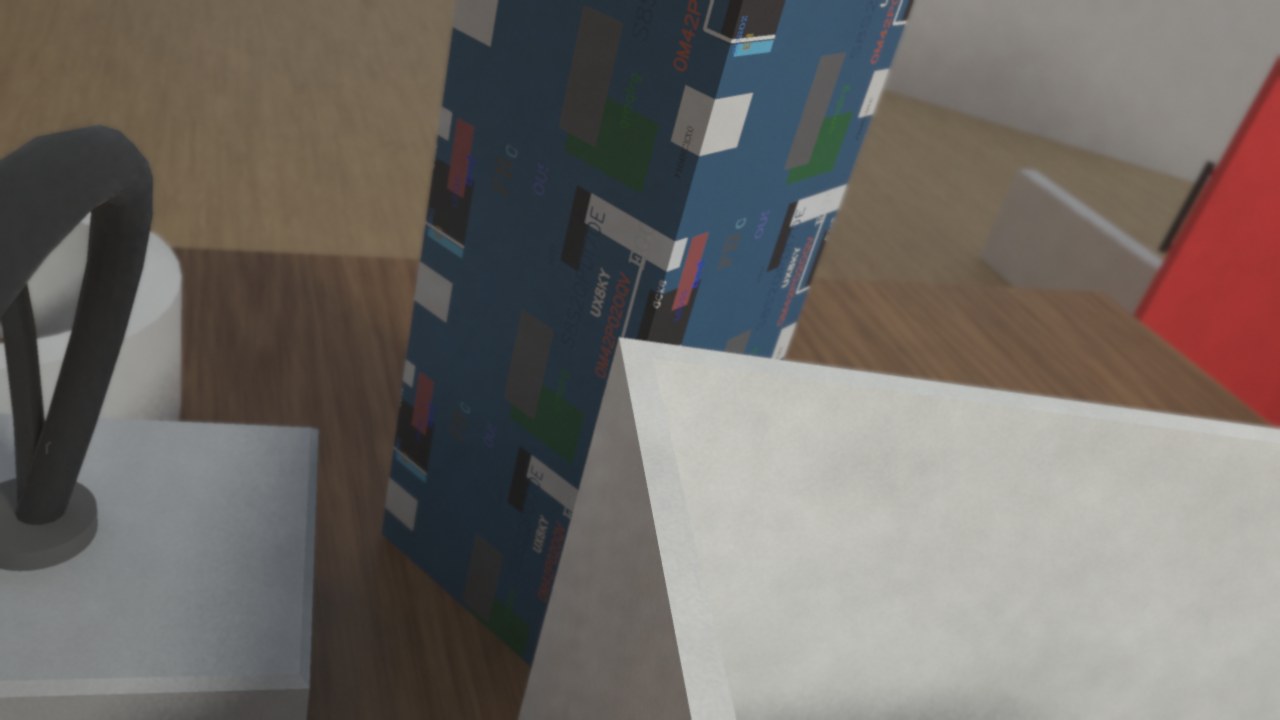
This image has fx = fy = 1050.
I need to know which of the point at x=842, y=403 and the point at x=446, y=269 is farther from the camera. the point at x=446, y=269
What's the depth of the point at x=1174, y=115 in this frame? 316.0 cm
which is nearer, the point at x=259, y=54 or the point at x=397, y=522 the point at x=397, y=522
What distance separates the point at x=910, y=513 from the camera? 23.4 cm
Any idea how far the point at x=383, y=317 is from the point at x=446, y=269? 16.4 cm
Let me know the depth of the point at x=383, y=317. 41.5 cm
